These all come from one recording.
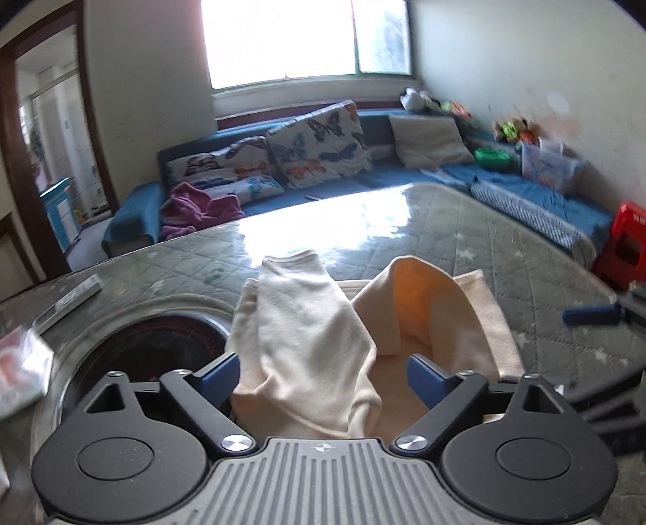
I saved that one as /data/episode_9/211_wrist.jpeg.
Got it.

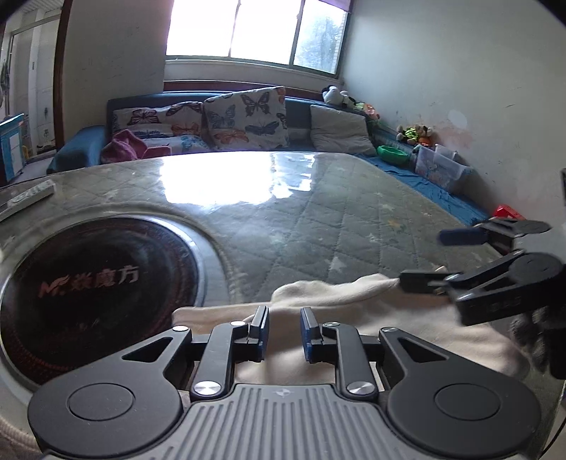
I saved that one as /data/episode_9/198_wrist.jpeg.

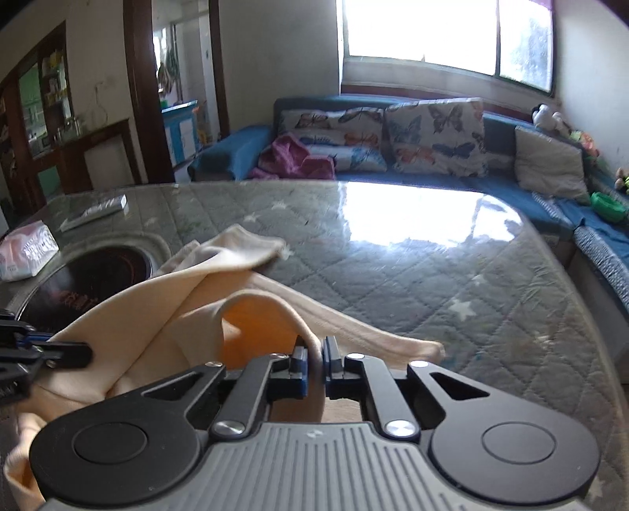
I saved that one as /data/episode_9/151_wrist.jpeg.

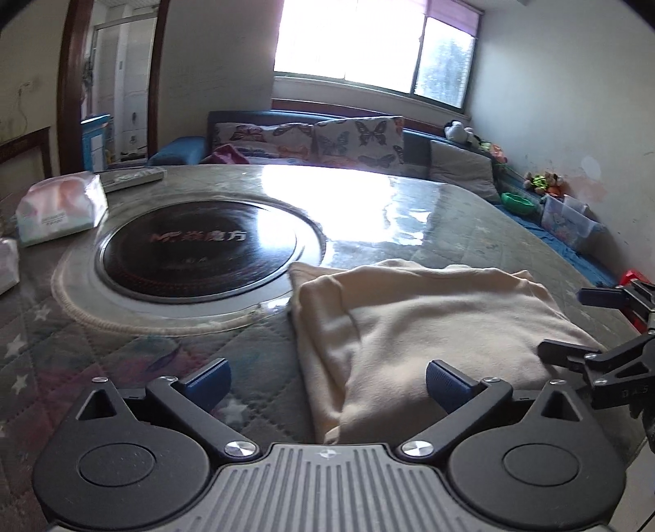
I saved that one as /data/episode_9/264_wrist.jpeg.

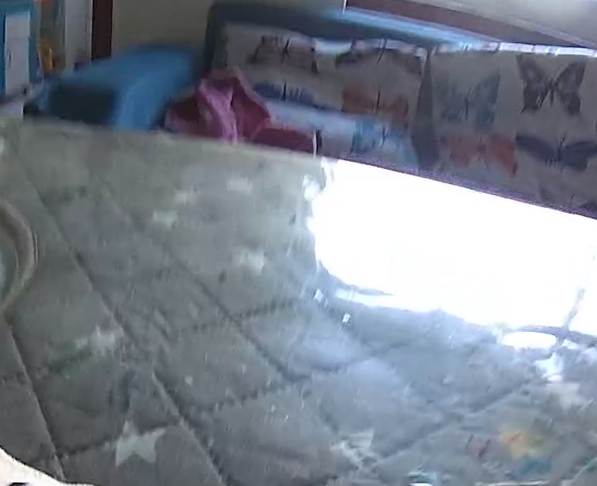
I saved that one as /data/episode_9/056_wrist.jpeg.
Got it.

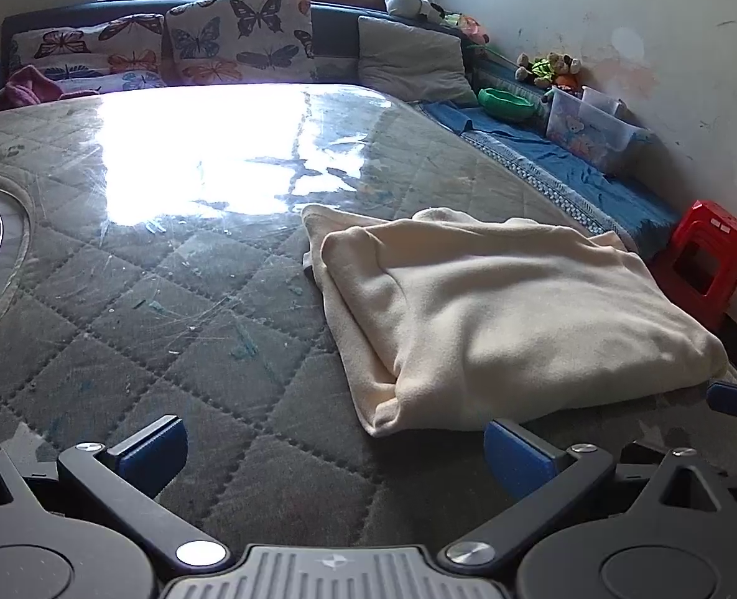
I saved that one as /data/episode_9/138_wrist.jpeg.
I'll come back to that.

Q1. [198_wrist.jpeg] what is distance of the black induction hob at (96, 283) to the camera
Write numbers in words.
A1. twenty centimetres

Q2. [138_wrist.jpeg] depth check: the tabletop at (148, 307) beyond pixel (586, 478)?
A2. yep

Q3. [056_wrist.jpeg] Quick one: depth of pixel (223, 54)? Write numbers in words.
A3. one hundred seventy-eight centimetres

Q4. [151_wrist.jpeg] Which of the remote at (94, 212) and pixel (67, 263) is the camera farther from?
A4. the remote at (94, 212)

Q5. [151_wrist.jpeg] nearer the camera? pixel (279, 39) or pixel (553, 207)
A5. pixel (553, 207)

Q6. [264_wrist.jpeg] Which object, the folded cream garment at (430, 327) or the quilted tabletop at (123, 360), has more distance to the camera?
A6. the folded cream garment

